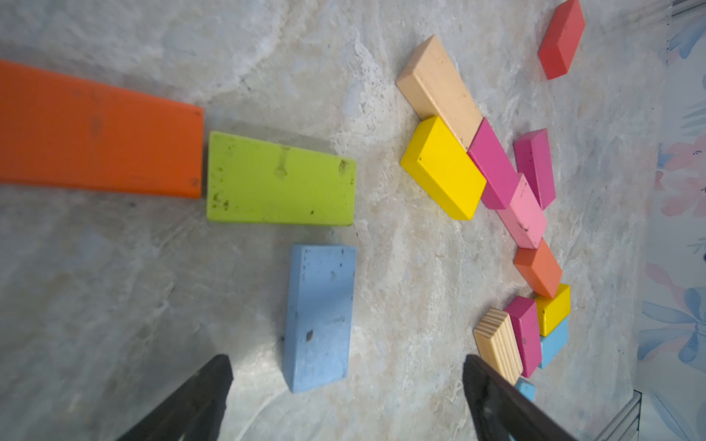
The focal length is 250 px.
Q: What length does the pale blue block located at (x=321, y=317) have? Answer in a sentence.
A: The estimated length of the pale blue block located at (x=321, y=317) is 2.3 in.
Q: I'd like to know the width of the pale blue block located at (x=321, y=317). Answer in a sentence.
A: The pale blue block located at (x=321, y=317) measures 1.2 in across.
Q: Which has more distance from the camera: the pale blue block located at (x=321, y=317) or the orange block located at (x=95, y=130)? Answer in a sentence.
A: Comparing the orange block located at (x=95, y=130) with the pale blue block located at (x=321, y=317), the object at greater depth is the pale blue block.
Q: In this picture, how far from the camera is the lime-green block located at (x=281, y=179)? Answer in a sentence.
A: The lime-green block located at (x=281, y=179) appears at a camera distance of 3.8 in.
